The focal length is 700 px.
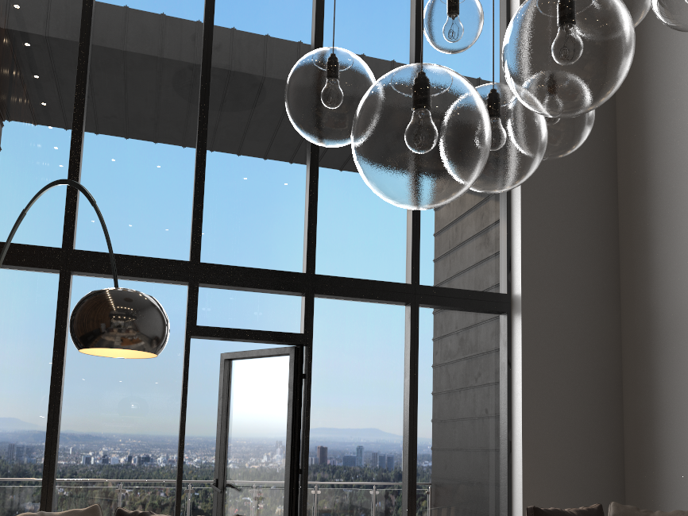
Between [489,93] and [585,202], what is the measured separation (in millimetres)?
4797

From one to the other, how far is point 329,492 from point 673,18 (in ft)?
14.0

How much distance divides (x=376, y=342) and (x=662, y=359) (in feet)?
7.29

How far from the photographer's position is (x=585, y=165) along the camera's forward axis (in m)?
6.10

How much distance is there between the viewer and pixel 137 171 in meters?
5.27

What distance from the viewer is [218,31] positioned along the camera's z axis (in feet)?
18.8

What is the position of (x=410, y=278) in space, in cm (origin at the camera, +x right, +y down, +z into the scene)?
(53, 17, 557)

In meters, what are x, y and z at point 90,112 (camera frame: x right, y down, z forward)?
(-1.83, -1.03, 5.28)

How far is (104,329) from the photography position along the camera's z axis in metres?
2.19

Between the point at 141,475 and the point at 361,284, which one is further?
the point at 361,284

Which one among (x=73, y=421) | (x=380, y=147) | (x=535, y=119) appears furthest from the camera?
(x=73, y=421)

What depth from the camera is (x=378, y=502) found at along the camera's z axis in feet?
16.8

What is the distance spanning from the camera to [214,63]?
5658 mm

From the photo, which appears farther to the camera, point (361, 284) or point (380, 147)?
point (361, 284)

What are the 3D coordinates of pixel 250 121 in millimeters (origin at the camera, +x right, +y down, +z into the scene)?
(-720, -1043, 5621)

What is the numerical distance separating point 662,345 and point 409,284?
202 cm

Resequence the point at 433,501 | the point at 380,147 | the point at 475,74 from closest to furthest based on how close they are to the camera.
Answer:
the point at 380,147, the point at 433,501, the point at 475,74

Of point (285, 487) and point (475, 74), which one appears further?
point (475, 74)

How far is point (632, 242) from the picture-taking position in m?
5.84

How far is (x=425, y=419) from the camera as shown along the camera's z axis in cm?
539

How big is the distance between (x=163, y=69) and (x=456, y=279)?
2.79 m

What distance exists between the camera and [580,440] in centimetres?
543

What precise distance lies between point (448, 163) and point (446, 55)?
545 cm
